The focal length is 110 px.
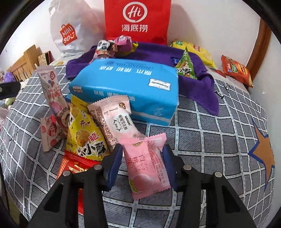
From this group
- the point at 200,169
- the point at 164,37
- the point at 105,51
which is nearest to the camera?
the point at 200,169

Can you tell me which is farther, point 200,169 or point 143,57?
point 143,57

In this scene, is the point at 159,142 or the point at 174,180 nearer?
the point at 174,180

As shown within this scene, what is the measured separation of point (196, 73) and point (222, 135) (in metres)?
0.146

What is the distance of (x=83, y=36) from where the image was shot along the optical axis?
268mm

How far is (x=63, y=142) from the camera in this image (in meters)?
0.131

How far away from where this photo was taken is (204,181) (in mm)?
61

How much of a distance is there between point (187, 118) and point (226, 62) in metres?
0.389

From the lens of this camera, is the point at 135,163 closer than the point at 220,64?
Yes

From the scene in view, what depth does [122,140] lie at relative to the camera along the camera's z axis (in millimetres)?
115

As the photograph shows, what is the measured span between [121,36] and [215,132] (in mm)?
307

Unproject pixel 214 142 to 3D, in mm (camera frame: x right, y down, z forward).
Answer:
(116, 37, 143)

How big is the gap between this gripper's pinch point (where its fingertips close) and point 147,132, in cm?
2.8

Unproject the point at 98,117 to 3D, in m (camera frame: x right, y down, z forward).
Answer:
(-0.052, -0.002, 0.122)

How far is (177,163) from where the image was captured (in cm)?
8.0

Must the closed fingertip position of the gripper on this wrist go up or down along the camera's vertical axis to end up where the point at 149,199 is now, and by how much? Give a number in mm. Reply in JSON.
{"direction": "down", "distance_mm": 53}

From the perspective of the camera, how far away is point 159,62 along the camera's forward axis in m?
0.268

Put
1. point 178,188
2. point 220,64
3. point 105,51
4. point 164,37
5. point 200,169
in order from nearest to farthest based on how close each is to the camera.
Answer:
point 178,188, point 200,169, point 105,51, point 164,37, point 220,64

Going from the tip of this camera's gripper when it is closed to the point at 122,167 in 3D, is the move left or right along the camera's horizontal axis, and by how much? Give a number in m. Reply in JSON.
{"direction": "left", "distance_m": 0.026}

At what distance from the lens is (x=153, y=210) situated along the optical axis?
3.42 inches

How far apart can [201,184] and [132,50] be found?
326mm

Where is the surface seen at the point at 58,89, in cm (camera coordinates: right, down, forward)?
(-11.4, -4.0, 10.9)

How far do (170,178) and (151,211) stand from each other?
5.5cm

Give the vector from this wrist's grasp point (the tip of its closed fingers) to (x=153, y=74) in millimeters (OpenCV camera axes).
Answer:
(12, -95, 4)

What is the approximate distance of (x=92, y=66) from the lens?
0.478ft

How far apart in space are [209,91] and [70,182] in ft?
0.768

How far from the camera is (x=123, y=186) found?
105 mm
